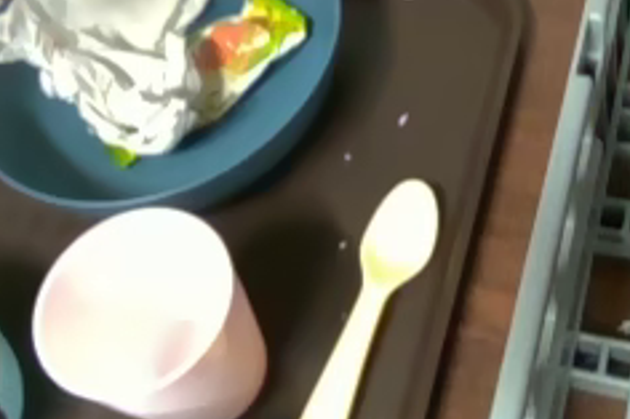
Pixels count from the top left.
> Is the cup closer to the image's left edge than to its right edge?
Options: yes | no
yes
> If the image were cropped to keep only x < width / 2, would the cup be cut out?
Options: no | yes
no
